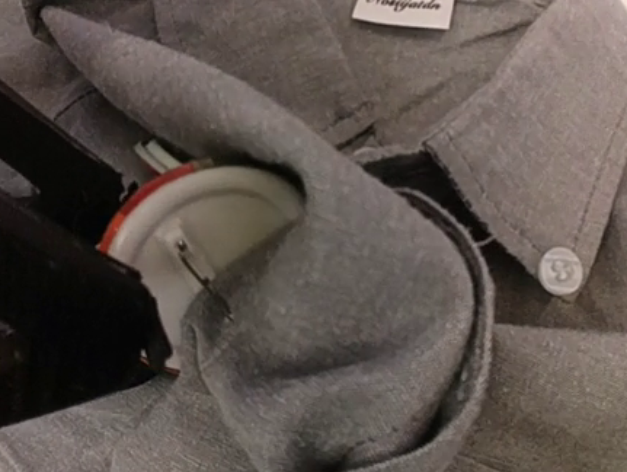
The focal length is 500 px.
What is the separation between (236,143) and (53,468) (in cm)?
10.7

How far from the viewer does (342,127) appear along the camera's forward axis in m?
0.142

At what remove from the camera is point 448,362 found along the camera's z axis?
66 millimetres

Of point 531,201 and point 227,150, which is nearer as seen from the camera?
point 227,150

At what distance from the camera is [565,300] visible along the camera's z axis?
0.119 m

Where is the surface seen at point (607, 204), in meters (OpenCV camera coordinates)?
(0.077, -0.007, 0.116)

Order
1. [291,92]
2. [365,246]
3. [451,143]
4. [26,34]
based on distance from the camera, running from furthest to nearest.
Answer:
[26,34], [291,92], [451,143], [365,246]

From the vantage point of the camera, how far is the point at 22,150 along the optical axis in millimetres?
75

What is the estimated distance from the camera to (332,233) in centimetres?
6.9

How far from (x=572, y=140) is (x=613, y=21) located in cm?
5.6

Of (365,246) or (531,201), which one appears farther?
(531,201)

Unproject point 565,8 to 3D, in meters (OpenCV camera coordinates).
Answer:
(0.075, -0.066, 0.125)

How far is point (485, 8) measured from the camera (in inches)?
5.80

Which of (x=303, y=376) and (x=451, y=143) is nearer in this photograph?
(x=303, y=376)

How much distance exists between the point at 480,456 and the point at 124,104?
11.6cm

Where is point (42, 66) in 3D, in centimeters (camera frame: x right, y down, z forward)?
(-10.0, -6.1, 15.9)

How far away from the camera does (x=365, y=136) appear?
145 mm

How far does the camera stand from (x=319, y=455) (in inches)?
2.55

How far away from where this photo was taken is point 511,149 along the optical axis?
112 millimetres

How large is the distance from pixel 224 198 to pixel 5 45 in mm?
159

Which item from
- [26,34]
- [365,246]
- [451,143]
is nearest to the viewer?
[365,246]

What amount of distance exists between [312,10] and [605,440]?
0.459 ft
